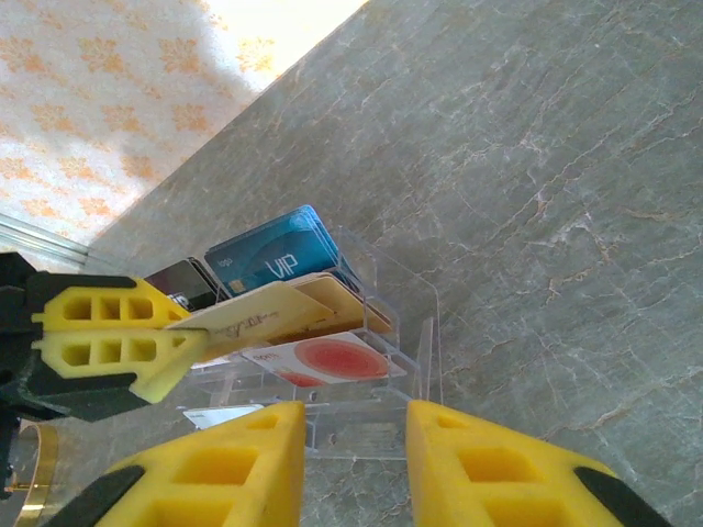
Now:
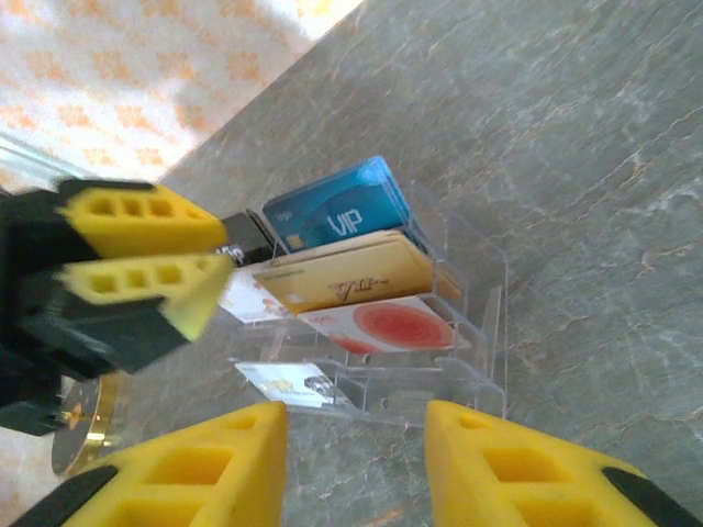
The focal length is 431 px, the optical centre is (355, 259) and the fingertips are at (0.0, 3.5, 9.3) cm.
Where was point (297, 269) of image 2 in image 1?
[240, 312]
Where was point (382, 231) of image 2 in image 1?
[315, 272]
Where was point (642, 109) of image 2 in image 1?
[540, 155]
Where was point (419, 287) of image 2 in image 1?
[352, 323]
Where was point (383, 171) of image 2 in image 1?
[313, 218]
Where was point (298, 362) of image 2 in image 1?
[246, 404]
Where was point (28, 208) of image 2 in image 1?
out of view
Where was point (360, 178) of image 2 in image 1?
[293, 225]
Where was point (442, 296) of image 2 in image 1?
[373, 331]
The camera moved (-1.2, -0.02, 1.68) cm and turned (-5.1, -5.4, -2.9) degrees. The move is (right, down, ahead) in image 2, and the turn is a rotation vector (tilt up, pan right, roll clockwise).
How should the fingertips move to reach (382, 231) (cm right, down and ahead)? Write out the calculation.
Same point in image 1: (315, 272)
Lens distortion: small
Without the rotation = (315, 272) rotated by (5.1, 5.4, 2.9) degrees = (356, 233)
Disparity in x = 356 - 382 = -26 px
Pixels from centre = 356 - 355 = 1 px
Depth = (focal length * move right - pixels from centre * move ahead) / disparity = (431 * (-1.2) - 1 * 1.68) / (-26) = (-517.2 - 1.68) / (-26) = -518.88 / (-26) = 20.0 cm
Right of the camera = (x - centre x) * depth / focal length = (382 - 355) * 20.0 / 431 = 1.3 cm
Down from the camera = (y - centre y) * depth / focal length = (231 - 259) * 20.0 / 431 = -1.3 cm
From the fingertips = (right, down, depth) - fingertips = (1.3, -1.3, 20.0) - (0.0, 3.5, 9.3) = (1.3, -4.8, 10.7) cm
If I closed now, would that point be between the fingertips? no
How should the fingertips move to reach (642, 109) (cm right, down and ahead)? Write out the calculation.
Same point in image 1: (540, 155)
Lens distortion: small
Without the rotation = (540, 155) rotated by (5.1, 5.4, 2.9) degrees = (602, 119)
Disparity in x = 602 - 642 = -40 px
Pixels from centre = 602 - 355 = 247 px
Depth = (focal length * move right - pixels from centre * move ahead) / disparity = (431 * (-1.2) - 247 * 1.68) / (-40) = (-517.2 - 414.96) / (-40) = -932.16 / (-40) = 23.3 cm
Right of the camera ~ 15.7 cm
Down from the camera ~ -8.3 cm
From the fingertips = (right, down, depth) - fingertips = (15.7, -8.3, 23.3) - (0.0, 3.5, 9.3) = (15.7, -11.8, 14.0) cm
If I closed now, would that point be between the fingertips? no
